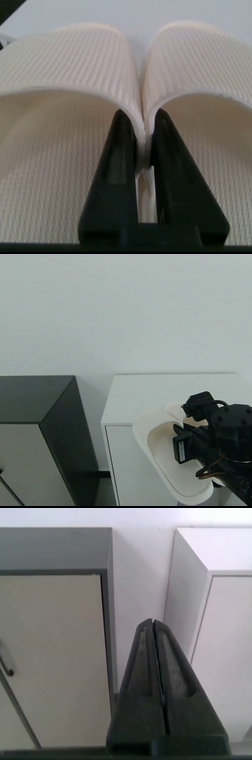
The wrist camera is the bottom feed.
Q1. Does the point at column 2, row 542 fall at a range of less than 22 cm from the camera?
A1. No.

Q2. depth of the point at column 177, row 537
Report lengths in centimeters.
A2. The range from the camera to the point at column 177, row 537 is 57.9 cm.

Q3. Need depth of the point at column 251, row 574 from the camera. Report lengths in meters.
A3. From the viewpoint of this photo, the point at column 251, row 574 is 0.390 m away.

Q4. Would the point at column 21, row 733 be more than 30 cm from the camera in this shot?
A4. Yes.

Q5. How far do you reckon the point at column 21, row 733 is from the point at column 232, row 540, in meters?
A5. The Euclidean distance from the point at column 21, row 733 to the point at column 232, row 540 measures 0.770 m.

